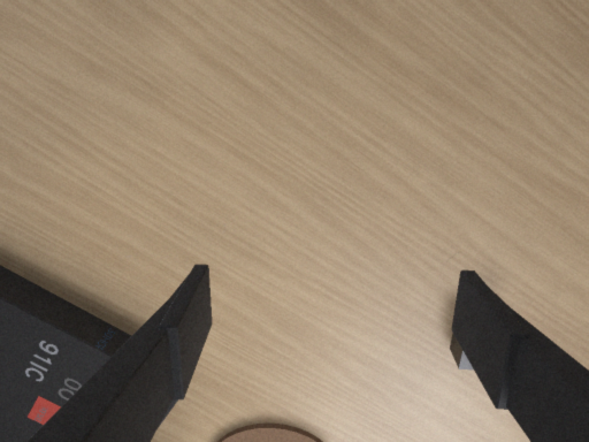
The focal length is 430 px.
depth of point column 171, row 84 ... 20.6 cm.
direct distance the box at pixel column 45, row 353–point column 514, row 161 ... 27.5 cm.
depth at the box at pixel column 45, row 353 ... 24.3 cm.
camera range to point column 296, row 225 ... 23.0 cm.
